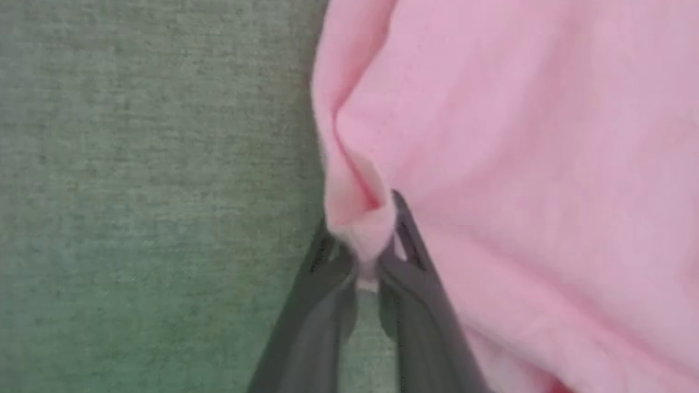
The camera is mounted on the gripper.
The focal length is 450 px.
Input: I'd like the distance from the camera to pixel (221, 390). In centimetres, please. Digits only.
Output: 9.9
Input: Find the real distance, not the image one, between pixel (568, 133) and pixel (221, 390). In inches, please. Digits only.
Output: 4.2
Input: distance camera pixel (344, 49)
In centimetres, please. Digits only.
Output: 10.0
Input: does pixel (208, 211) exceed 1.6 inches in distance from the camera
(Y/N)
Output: Y
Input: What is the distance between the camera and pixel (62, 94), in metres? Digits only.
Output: 0.086
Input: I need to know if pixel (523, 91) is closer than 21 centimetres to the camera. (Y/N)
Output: Y
